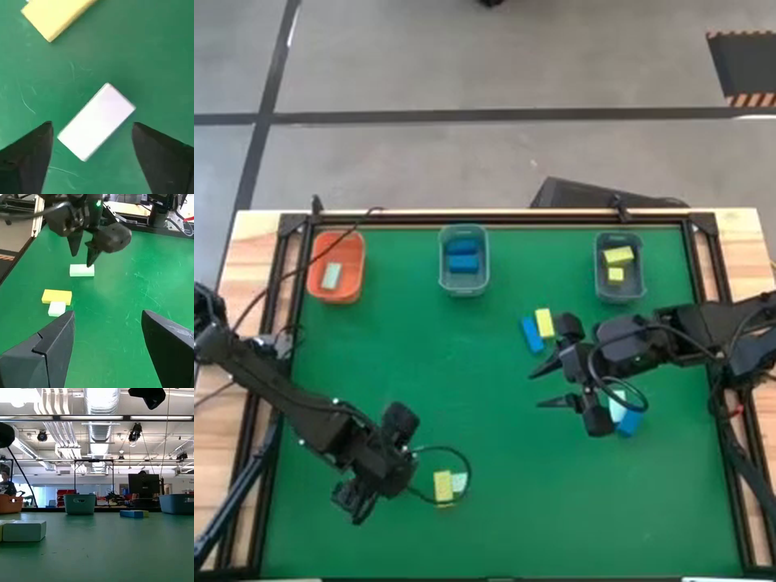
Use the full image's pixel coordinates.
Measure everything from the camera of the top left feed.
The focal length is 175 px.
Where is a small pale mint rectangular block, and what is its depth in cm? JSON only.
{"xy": [96, 121], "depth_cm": 13.6}
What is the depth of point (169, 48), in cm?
14.1
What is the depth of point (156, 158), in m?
0.08
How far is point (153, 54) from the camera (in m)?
0.14
